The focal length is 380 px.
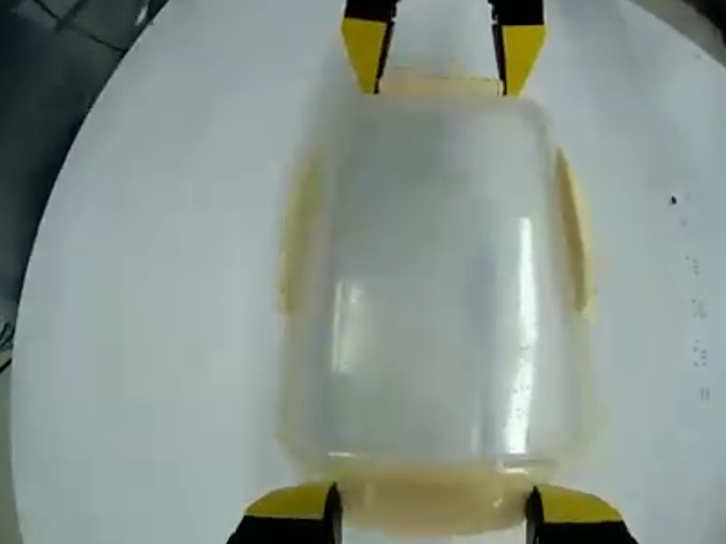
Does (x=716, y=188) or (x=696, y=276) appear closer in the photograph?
(x=696, y=276)

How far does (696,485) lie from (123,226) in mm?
541

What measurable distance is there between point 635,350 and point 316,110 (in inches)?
12.56

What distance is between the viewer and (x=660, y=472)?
214mm

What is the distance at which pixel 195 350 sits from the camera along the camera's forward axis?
0.222 meters

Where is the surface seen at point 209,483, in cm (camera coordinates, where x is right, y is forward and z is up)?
(-10.1, 19.8, -12.6)

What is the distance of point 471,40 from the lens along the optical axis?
0.328 meters

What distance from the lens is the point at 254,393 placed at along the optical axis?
21.8 centimetres

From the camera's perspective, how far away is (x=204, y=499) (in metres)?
0.195

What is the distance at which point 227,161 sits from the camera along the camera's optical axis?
262mm

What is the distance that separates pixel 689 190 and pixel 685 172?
0.088 feet

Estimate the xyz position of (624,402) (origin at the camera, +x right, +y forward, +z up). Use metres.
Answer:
(0.200, 0.232, -0.098)

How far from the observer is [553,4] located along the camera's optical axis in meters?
0.384

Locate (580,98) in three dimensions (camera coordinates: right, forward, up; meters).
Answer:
(0.216, 0.322, 0.191)

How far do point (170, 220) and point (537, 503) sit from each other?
0.267 m

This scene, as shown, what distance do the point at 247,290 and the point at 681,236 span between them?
1.304ft

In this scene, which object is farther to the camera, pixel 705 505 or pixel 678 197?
pixel 678 197

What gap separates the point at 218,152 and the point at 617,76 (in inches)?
17.54

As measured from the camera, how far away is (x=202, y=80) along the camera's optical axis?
0.938ft

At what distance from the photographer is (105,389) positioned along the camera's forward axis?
20.8 cm
